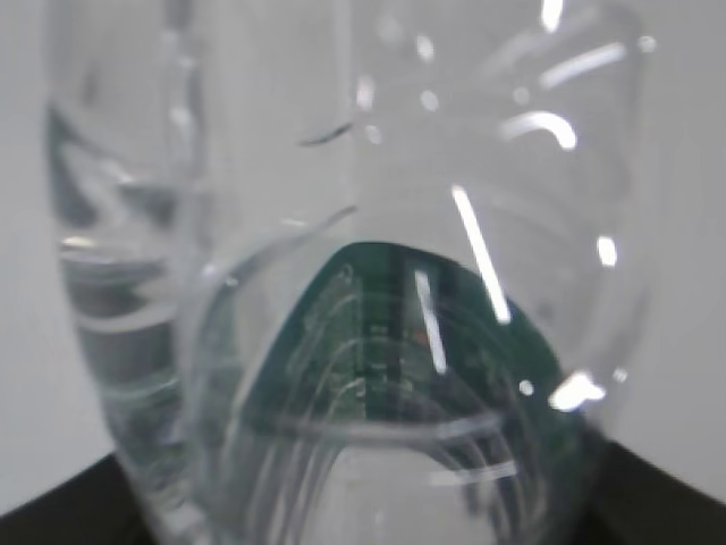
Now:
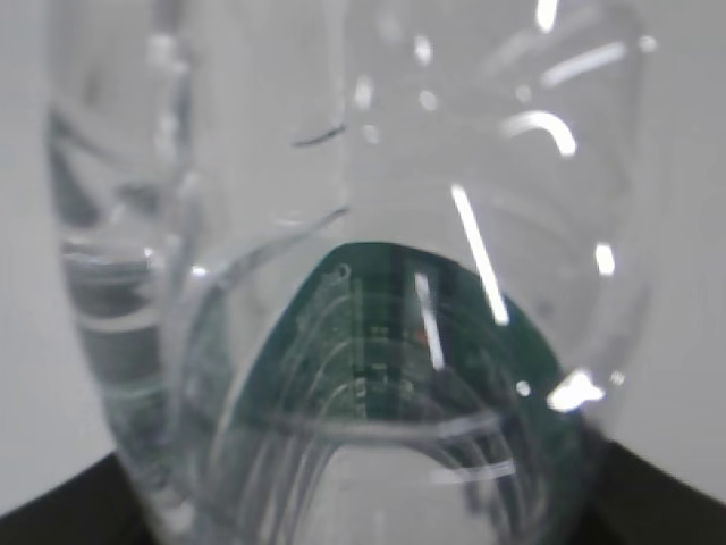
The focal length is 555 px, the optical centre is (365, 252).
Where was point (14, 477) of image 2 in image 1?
[19, 475]
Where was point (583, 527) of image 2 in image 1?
on the gripper
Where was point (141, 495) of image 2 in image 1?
on the gripper
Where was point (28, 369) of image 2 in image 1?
[32, 367]
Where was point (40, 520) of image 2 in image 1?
on the gripper
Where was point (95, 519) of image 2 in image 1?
on the gripper
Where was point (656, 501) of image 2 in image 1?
on the gripper
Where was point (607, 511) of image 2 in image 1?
on the gripper
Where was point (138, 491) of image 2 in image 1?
on the gripper
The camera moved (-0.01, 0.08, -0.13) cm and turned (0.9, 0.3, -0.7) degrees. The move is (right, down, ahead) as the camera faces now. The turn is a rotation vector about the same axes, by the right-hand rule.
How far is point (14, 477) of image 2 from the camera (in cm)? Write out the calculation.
In image 1: (19, 475)
Lens distortion: small
Without the rotation = (19, 475) rotated by (-0.9, -0.3, 0.7) degrees = (10, 482)
Shift in y = 482 - 477 = 5 px, too small to triangulate
Estimated depth ≈ 15.1 cm
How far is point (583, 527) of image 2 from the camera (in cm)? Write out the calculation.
In image 1: it moves with the camera, so can't triangulate
Estimated depth ≈ 6.4 cm
